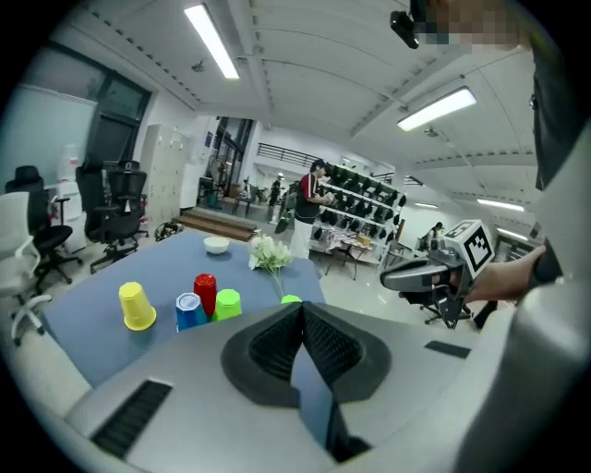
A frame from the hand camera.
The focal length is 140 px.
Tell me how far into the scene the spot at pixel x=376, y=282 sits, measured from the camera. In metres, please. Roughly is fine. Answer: about 2.44 m
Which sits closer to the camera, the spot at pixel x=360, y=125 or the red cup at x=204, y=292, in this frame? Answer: the red cup at x=204, y=292
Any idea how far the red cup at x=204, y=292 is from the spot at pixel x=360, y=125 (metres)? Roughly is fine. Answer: about 3.42 m
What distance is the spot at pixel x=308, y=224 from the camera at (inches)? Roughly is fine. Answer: about 79 in
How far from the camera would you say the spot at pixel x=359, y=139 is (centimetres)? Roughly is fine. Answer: about 279 cm
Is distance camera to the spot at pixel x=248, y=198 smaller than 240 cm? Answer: no
